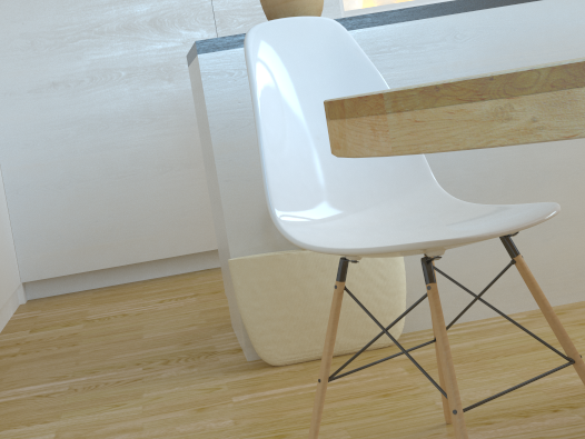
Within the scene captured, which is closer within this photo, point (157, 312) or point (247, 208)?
point (247, 208)

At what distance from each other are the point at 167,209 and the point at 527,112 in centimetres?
382

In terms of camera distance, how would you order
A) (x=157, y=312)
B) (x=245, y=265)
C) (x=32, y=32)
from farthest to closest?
(x=32, y=32) → (x=157, y=312) → (x=245, y=265)

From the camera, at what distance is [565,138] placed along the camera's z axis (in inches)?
34.6

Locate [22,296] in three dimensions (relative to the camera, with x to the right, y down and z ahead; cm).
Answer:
(-127, 36, 456)

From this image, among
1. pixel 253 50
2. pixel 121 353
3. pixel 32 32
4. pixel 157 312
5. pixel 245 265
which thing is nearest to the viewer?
pixel 253 50

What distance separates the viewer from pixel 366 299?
9.20ft

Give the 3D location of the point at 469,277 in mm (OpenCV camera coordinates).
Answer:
(526, 171, 2992)

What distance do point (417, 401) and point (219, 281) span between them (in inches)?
83.8

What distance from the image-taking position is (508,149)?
2.97m

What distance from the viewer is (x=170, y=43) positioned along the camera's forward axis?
456 centimetres

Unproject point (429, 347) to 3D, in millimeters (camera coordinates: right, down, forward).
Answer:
(378, 353, 2782)

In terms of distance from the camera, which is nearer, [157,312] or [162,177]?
[157,312]

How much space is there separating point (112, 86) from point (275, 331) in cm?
214

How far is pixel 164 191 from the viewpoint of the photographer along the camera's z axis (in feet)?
15.2

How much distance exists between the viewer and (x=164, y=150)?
460 centimetres

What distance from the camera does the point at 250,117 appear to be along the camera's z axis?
2.85 m

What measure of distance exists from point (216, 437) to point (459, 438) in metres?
0.82

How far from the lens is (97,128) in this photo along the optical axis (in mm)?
4542

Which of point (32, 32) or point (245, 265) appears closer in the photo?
point (245, 265)

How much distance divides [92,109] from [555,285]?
2.39 metres

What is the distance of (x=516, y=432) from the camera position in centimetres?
205

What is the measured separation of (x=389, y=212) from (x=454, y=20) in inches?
44.5
